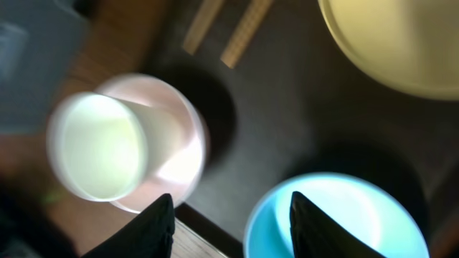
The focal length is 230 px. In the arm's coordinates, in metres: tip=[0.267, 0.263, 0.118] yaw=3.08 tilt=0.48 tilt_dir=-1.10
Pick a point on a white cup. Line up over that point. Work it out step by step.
White cup: at (91, 132)
Spot straight below the gripper: (262, 162)
Gap right in the picture ~ -0.113 m
Gap up in the picture ~ 0.030 m
Picture right, in the arm's axes = (cos(yaw), sin(yaw)) = (cos(3.08), sin(3.08)) = (-0.998, 0.062)
Picture up, in the arm's axes = (-sin(yaw), cos(yaw)) = (-0.062, -0.998)
Move = gap right * picture right + gap up * picture up = -0.113 * (-0.998, 0.062) + 0.030 * (-0.062, -0.998) = (0.111, -0.037) m
Target = tip + move = (0.267, 0.263) + (0.111, -0.037) = (0.378, 0.226) m
Distance to move = sqrt(0.111**2 + (-0.037)**2) = 0.117 m
Already lined up (within 0.02 m)? 0.117 >= 0.02, so no
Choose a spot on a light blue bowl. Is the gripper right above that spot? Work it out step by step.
Light blue bowl: at (367, 211)
Spot straight below the gripper: (262, 162)
Gap right in the picture ~ 0.085 m
Gap up in the picture ~ -0.033 m
Picture right, in the arm's axes = (cos(yaw), sin(yaw)) = (cos(3.08), sin(3.08)) = (-0.998, 0.062)
Picture up, in the arm's axes = (-sin(yaw), cos(yaw)) = (-0.062, -0.998)
Move = gap right * picture right + gap up * picture up = 0.085 * (-0.998, 0.062) + (-0.033) * (-0.062, -0.998) = (-0.083, 0.038) m
Target = tip + move = (0.267, 0.263) + (-0.083, 0.038) = (0.184, 0.301) m
Distance to move = sqrt((-0.083)**2 + 0.038**2) = 0.091 m
Lined up (within 0.02 m)? 0.091 >= 0.02, so no
